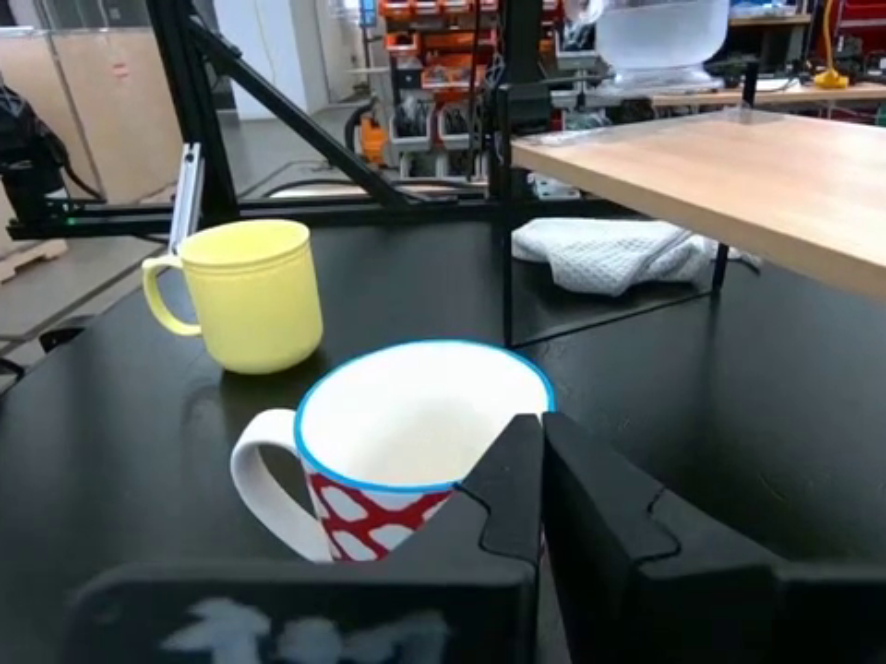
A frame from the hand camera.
Sweeping right in the camera image, does the gripper travel away from or toward the yellow mug at x=244, y=260? away from
With equal real widths, which would appear narrower in the image: the yellow mug at x=244, y=260 or the handle at x=274, y=506? the yellow mug
Using a camera frame where z increases straight out from the lens, is the z value of the yellow mug at x=244, y=260 larger than that of the handle at x=274, y=506? yes
